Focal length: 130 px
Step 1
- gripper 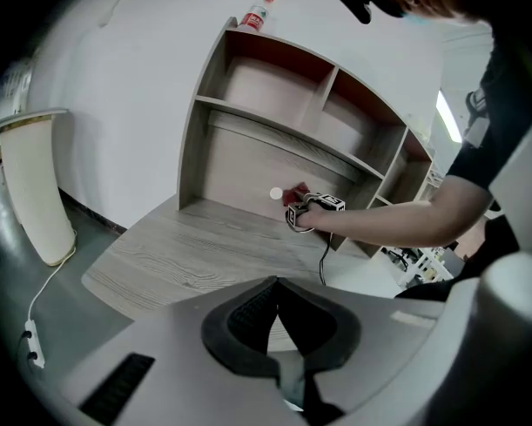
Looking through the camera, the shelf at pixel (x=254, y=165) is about eighteen inches away.
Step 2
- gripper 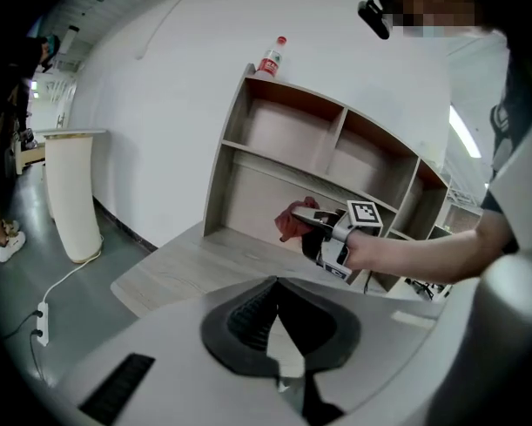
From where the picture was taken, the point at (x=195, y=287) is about eleven inches away.
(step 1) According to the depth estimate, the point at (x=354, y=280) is fifteen inches from the camera.
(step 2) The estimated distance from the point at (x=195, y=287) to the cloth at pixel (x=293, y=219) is twelve inches.
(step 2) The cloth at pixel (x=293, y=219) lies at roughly twelve inches from the camera.
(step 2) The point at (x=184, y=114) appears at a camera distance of eighteen inches.
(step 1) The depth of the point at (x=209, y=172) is eighteen inches.
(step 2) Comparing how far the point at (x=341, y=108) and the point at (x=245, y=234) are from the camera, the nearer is the point at (x=341, y=108).
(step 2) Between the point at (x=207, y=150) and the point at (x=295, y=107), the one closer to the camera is the point at (x=295, y=107).
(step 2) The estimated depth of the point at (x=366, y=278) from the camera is twenty inches.
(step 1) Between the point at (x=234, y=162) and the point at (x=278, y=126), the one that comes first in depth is the point at (x=278, y=126).
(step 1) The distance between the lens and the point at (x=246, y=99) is fourteen inches.
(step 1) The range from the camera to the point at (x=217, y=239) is fourteen inches.
